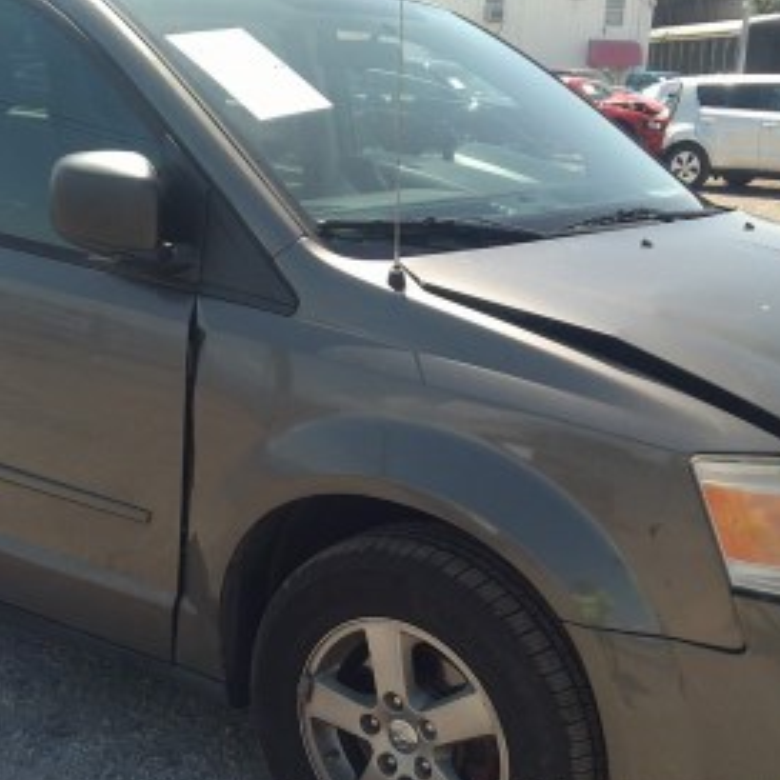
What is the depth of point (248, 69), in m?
2.87
